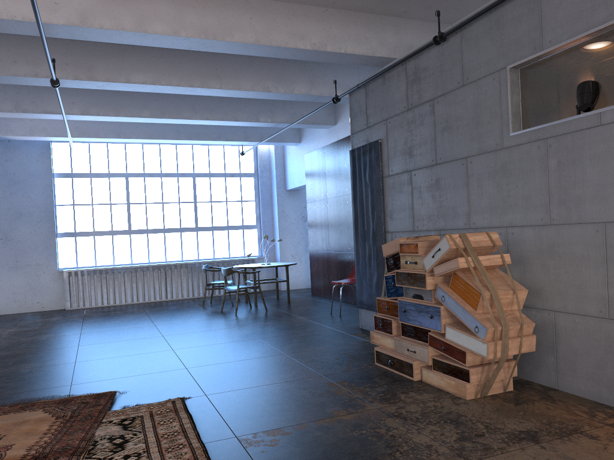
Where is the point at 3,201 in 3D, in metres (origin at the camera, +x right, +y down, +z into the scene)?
(-6.88, -0.85, 11.19)

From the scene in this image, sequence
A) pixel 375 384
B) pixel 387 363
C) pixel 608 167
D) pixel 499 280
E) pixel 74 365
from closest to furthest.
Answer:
pixel 608 167 < pixel 499 280 < pixel 375 384 < pixel 387 363 < pixel 74 365

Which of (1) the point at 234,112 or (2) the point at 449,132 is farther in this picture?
(1) the point at 234,112

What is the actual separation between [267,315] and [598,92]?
6.47 m

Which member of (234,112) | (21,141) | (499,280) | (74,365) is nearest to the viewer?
(499,280)

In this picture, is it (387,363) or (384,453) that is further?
(387,363)

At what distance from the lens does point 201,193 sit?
13.0 metres

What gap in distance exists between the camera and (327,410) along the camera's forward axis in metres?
4.06

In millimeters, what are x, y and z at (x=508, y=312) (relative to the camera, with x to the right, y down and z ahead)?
(1418, 565, 4200)

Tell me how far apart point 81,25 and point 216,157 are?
801 cm

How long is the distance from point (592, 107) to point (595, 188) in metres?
0.60

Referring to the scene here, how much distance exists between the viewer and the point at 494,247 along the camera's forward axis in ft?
14.4

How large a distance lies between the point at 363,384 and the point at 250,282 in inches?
249

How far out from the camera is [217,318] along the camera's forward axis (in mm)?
9112

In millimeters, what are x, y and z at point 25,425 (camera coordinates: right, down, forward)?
(-2258, 1368, 3944)

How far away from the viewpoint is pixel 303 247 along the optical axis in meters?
13.5

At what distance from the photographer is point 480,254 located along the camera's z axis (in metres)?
4.47

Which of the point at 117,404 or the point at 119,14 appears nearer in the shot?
the point at 117,404

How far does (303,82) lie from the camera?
7977 mm

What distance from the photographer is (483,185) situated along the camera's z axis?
16.3 ft

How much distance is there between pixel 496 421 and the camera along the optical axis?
3.66m

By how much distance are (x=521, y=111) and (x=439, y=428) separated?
2.78 metres

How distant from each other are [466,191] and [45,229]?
9.78 metres
